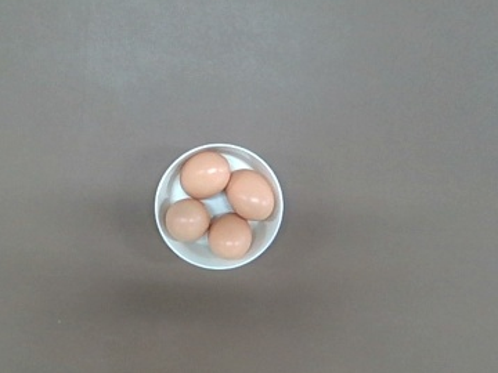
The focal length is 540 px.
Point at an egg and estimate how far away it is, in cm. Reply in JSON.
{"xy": [206, 170], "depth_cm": 49.0}
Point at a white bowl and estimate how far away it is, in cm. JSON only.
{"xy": [197, 253], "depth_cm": 51.4}
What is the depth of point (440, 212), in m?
0.545
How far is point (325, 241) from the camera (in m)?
0.554
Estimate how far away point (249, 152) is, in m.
0.489
